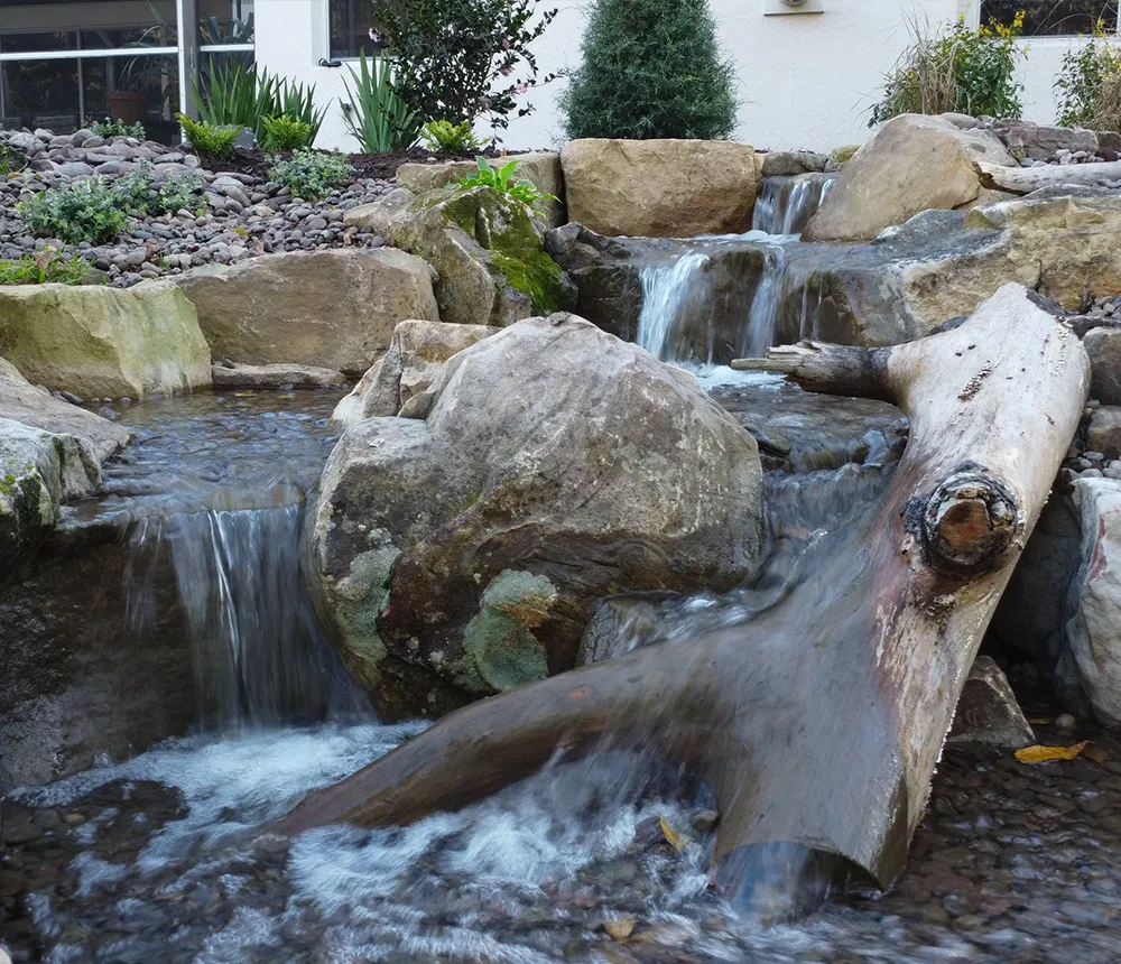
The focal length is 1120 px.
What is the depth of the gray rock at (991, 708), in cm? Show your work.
Edges: (989, 657), (990, 746)
Actual size ≈ 25.2 cm
Size in pixels = √((990 - 989)² + (746 - 657)²) = 89 px
Distance = focal length × actual size / size in pixels = 1120 × 25.2 / 89 = 317.1 cm
